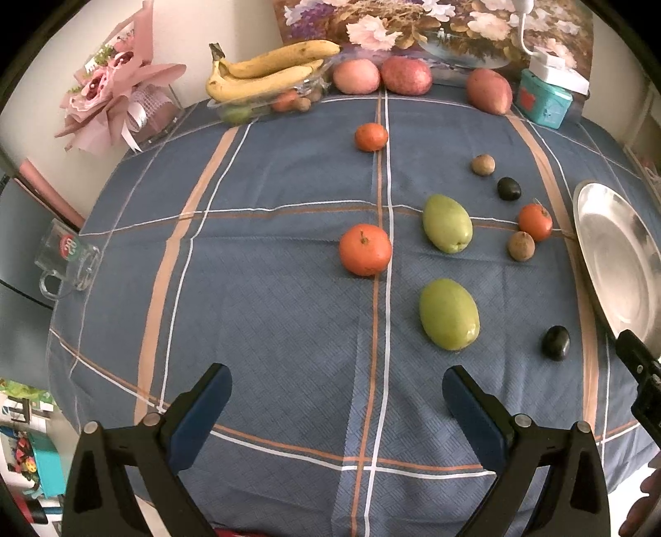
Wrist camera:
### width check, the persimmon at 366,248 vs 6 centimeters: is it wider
no

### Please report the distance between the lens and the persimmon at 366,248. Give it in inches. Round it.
7

